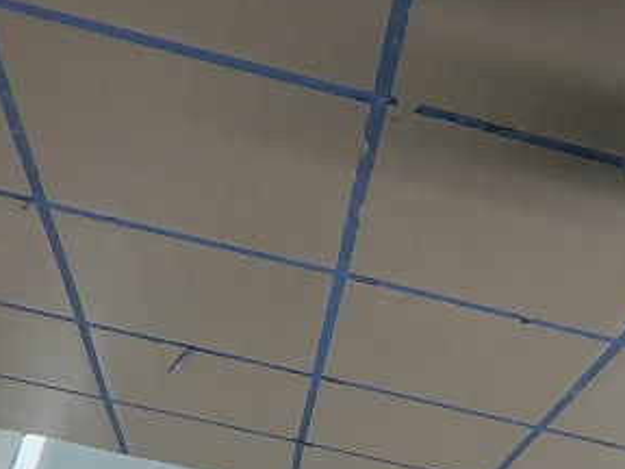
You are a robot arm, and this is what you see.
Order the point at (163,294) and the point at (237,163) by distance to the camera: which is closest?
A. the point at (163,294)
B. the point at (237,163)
B.
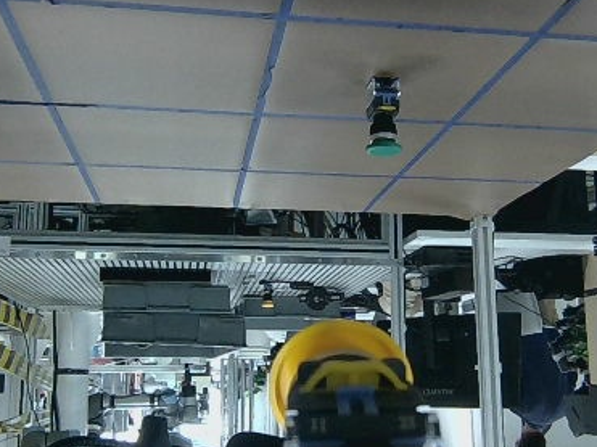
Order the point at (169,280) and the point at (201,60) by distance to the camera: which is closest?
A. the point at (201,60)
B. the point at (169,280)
A.
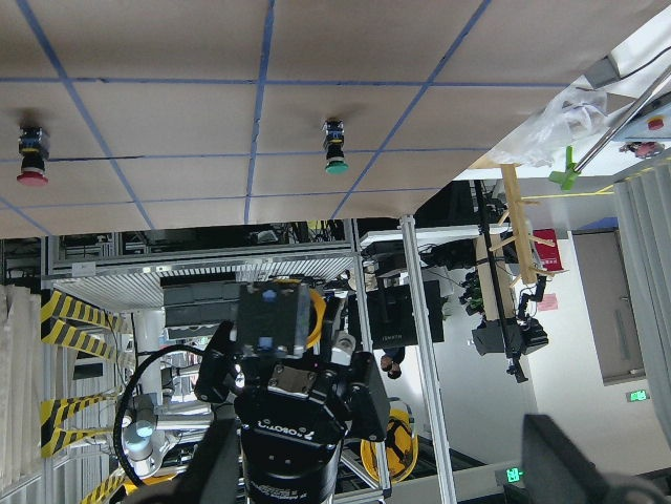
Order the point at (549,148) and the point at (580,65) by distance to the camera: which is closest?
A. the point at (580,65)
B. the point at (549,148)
A.
